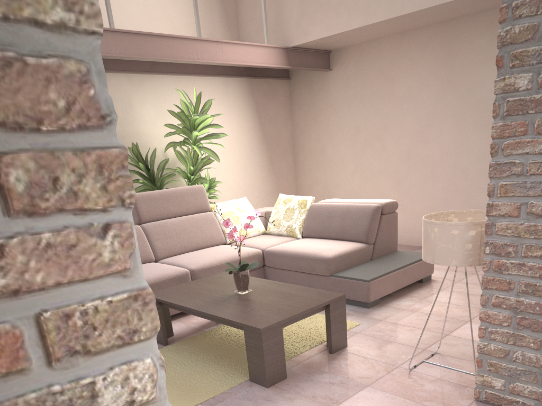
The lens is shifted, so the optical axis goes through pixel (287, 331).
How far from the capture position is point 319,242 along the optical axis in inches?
169

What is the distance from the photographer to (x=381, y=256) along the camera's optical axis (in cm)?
431

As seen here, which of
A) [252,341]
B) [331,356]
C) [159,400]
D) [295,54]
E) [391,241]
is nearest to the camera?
[159,400]

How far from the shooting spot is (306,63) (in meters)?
5.49

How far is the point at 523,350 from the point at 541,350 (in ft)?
0.24

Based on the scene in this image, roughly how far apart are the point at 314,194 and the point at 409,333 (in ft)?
12.7

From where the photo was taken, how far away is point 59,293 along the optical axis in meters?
0.47

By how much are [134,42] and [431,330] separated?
3.45 m

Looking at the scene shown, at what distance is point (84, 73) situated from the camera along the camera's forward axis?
443 mm

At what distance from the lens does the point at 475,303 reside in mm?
3622

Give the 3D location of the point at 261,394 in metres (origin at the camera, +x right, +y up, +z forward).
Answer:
(-0.14, -0.34, 2.56)

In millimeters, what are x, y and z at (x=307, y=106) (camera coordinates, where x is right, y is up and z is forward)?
(264, 2891, 6171)

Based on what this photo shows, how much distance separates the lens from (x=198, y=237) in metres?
4.45

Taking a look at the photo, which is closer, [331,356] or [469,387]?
[469,387]

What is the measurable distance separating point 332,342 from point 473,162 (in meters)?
3.13

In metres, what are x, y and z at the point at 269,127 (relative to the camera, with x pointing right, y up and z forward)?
(-0.23, 2.62, 6.18)

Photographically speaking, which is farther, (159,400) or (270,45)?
(270,45)

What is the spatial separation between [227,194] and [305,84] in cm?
175

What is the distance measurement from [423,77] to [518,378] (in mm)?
4082

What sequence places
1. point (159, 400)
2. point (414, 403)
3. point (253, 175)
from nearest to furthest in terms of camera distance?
1. point (159, 400)
2. point (414, 403)
3. point (253, 175)

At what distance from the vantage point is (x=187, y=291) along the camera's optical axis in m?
3.31

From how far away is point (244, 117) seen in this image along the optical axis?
19.3 feet

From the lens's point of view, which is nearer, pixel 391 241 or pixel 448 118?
pixel 391 241
